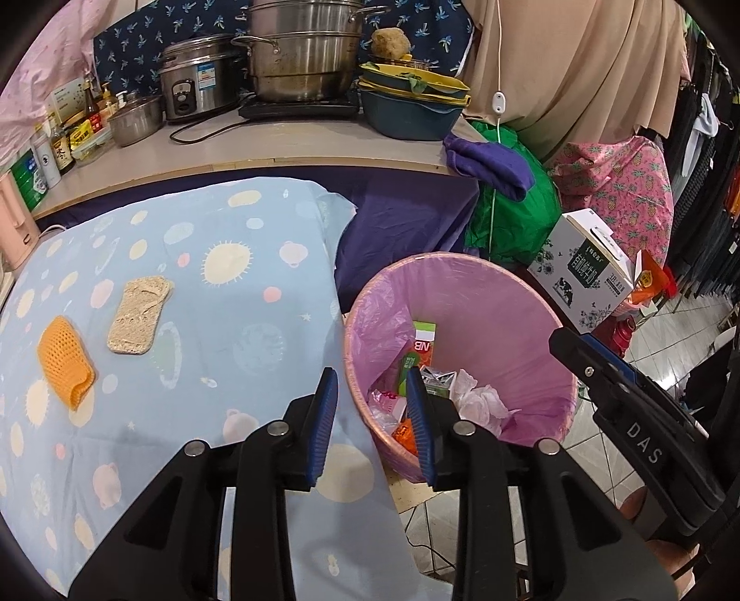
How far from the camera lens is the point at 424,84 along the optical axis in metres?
0.393

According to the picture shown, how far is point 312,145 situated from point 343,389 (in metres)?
0.426

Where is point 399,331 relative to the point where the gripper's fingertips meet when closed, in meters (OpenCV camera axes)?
(0.032, 0.000, 0.185)

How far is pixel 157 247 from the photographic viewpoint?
0.999 ft

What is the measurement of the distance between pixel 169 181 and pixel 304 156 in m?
0.266

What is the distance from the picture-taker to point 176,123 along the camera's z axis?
1.881 feet

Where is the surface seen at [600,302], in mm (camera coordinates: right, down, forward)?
(587, 6, 553)

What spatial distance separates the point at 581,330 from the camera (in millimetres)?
627

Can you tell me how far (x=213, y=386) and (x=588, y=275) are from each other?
2.601 ft

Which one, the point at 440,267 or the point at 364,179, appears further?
the point at 364,179

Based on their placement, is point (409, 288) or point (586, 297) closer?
point (409, 288)

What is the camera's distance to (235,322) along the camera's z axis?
261 mm

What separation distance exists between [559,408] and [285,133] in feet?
2.076

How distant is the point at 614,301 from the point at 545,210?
306 mm

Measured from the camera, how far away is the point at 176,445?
17.7 centimetres

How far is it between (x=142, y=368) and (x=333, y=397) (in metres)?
0.238

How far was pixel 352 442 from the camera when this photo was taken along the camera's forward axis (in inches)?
8.37

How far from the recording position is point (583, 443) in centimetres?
88.5

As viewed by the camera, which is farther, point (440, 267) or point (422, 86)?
point (422, 86)

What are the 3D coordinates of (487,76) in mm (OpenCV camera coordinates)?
(366, -701, 632)

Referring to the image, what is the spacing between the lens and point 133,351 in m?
0.214

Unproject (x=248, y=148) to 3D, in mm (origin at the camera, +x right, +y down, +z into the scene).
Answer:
(-228, -282, 440)

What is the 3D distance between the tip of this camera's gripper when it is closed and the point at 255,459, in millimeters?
76

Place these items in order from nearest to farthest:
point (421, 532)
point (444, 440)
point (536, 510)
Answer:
point (536, 510) < point (444, 440) < point (421, 532)

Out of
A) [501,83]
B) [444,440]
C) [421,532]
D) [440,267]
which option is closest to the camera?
[444,440]

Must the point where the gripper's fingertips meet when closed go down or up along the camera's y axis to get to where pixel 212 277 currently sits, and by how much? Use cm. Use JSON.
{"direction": "up", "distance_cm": 6.0}

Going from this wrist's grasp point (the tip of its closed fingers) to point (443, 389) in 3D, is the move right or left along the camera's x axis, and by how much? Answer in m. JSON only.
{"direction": "right", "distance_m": 0.078}
